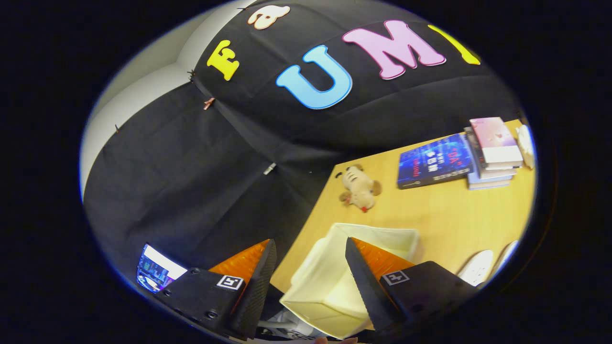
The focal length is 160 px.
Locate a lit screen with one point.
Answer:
(155,270)

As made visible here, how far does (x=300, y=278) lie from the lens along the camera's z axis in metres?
0.261

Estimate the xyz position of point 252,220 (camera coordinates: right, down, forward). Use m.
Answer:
(-0.362, 0.300, 0.903)

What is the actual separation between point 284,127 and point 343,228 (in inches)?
30.55

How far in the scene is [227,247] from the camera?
74.8 centimetres

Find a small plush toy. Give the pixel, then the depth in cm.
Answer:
[358, 188], 53.3 cm

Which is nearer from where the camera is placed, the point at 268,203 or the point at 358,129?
the point at 358,129

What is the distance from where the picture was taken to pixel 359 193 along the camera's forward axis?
0.520 m

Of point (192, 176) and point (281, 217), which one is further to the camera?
point (281, 217)

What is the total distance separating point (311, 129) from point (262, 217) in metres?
0.681

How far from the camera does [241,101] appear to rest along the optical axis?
84.4 centimetres

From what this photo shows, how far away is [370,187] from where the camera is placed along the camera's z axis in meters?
0.535

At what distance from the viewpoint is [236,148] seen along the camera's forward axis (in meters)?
0.985

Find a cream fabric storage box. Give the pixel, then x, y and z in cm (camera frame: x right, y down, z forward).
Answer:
(334, 282), at (6.7, 32.2, 33.1)

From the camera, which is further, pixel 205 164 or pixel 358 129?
pixel 205 164

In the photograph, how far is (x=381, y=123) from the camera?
61.1 centimetres

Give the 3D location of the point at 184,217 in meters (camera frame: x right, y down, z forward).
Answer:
(-0.711, 0.256, 0.648)

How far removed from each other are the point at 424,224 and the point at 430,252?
98 mm

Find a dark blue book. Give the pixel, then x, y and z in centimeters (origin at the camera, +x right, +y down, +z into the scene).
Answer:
(435, 162), at (39.1, -5.6, 37.3)

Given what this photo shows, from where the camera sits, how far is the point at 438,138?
1.582ft

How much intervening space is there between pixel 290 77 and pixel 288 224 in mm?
1018

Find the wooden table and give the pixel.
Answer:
(444, 215)
